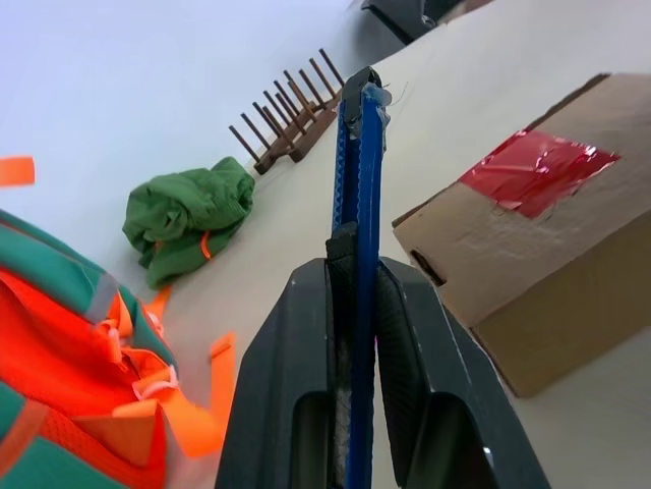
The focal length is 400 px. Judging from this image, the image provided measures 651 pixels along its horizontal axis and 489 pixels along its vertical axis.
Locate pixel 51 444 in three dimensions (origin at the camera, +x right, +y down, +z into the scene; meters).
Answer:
(-0.139, 0.101, 0.202)

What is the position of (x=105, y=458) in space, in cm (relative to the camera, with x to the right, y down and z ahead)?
(-12.3, 11.9, 22.2)

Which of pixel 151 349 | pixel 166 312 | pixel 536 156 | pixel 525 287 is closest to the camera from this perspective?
pixel 525 287

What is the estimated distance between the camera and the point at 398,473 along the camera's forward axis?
0.236ft

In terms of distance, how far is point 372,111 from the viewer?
0.105 metres

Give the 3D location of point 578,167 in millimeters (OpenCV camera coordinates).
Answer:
(100, -31, 155)

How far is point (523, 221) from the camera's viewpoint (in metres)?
0.150

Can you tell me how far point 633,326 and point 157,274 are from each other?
55.2 centimetres

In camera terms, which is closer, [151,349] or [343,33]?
[151,349]

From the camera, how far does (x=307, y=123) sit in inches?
26.26

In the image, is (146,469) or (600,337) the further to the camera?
(146,469)

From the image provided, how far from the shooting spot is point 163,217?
0.505m

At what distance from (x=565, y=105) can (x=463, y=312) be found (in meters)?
0.132

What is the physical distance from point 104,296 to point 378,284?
0.269 metres

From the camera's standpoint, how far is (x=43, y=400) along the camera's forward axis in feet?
0.708

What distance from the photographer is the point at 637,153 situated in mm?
141

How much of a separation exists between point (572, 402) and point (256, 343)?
14.1 centimetres

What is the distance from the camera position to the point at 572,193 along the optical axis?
0.146m

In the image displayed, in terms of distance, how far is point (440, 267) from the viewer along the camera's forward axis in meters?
0.159

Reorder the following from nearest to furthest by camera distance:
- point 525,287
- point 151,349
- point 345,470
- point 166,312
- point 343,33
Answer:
point 345,470 < point 525,287 < point 151,349 < point 166,312 < point 343,33

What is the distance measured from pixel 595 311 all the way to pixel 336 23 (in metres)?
0.964

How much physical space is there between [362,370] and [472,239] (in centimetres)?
9.7
